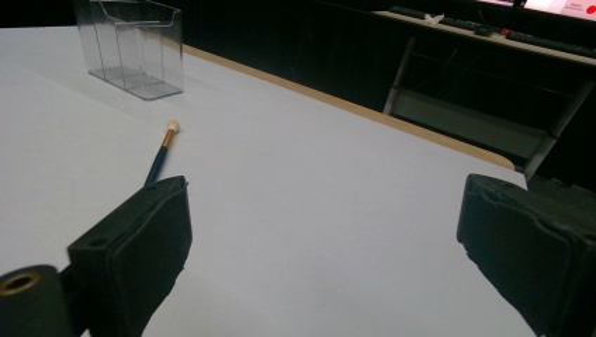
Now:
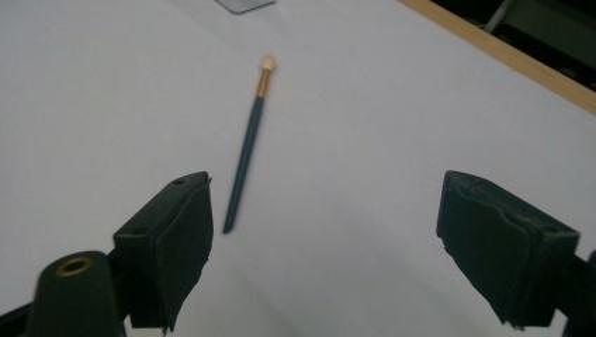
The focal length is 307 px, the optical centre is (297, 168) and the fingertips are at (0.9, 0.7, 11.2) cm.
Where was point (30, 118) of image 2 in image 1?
out of view
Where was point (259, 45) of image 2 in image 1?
[166, 117]
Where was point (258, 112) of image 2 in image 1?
[162, 157]
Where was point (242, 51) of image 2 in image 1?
[151, 121]
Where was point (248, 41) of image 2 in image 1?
[156, 115]
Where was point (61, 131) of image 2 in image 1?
out of view
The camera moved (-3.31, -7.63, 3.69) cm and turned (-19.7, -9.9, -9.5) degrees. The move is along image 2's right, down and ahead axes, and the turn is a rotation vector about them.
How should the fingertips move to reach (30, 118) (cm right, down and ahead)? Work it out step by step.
In image 1: out of view, so can't triangulate
Depth by eye ≈ 19.4 cm
Right of the camera ≈ -17.1 cm
Down from the camera ≈ -3.2 cm
Offset = (right, down, depth) − fingertips = (-17.1, -3.2, 19.4) − (0.9, 0.7, 11.2) = (-18.0, -3.9, 8.2) cm
Between the fingers? no
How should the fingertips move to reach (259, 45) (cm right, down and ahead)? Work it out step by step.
In image 1: (166, 117)
Lens distortion: small
With the camera's turn undone = (166, 117) rotated by (19.7, 9.9, 9.5) degrees = (232, -15)
Parallax in y = -15 − 45 = -60 px
Pixels from centre = -15 − 168 = -183 px
Depth = (focal length × move down − pixels from centre × move ahead) ÷ parallax = (307 × (-7.63) − (-183) × 3.69) ÷ (-60) = (-2342.41 − (-675.27)) ÷ (-60) = -1667.14 ÷ (-60) = 27.8 cm
Right of the camera = (x − centre x) × depth ÷ focal length = (259 − 297) × 27.8 ÷ 307 = -3.4 cm
Down from the camera = (y − centre y) × depth ÷ focal length = (45 − 168) × 27.8 ÷ 307 = -11.1 cm
Offset = (right, down, depth) − fingertips = (-3.4, -11.1, 27.8) − (0.9, 0.7, 11.2) = (-4.3, -11.8, 16.6) cm
Between the fingers? no
